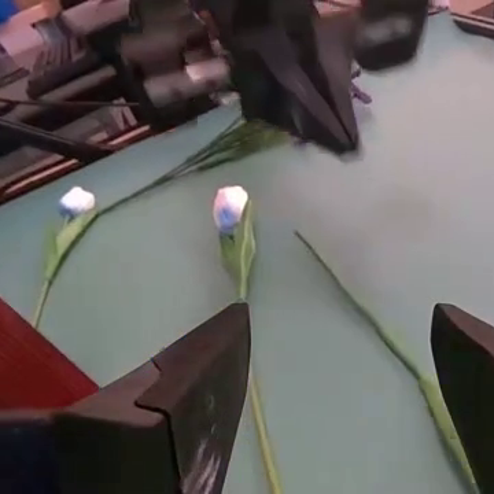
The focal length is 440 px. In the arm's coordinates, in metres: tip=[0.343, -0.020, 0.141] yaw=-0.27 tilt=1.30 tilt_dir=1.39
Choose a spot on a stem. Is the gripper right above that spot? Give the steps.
Stem: at (271, 467)
Going straight down, the gripper lands: below the picture
Gap right in the picture ≈ -0.077 m
Gap up in the picture ≈ 0.044 m
Picture right, in the arm's axes = (cos(yaw), sin(yaw)) = (cos(-0.27), sin(-0.27)) = (0.964, -0.267)
Picture up, in the arm's axes = (-sin(yaw), cos(yaw)) = (0.267, 0.964)
Move = gap right × picture right + gap up × picture up = -0.077 × (0.964, -0.267) + 0.044 × (0.267, 0.964) = (-0.062, 0.063) m
Target = tip + move = (0.343, -0.020) + (-0.062, 0.063) = (0.281, 0.043) m
Distance to move = √((-0.062)² + 0.063²) = 0.088 m
Lined up (within 0.02 m)? 0.088 ≥ 0.02, so no
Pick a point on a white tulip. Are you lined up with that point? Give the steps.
White tulip: at (231, 199)
Going straight down, the gripper lands: below the picture
Gap right in the picture ≈ -0.112 m
Gap up in the picture ≈ 0.274 m
Picture right, in the arm's axes = (cos(yaw), sin(yaw)) = (cos(-0.27), sin(-0.27)) = (0.964, -0.267)
Picture up, in the arm's axes = (-sin(yaw), cos(yaw)) = (0.267, 0.964)
Move = gap right × picture right + gap up × picture up = -0.112 × (0.964, -0.267) + 0.274 × (0.267, 0.964) = (-0.035, 0.294) m
Target = tip + move = (0.343, -0.020) + (-0.035, 0.294) = (0.308, 0.274) m
Distance to move = √((-0.035)² + 0.294²) = 0.296 m
Lined up (within 0.02 m)? 0.296 ≥ 0.02, so no
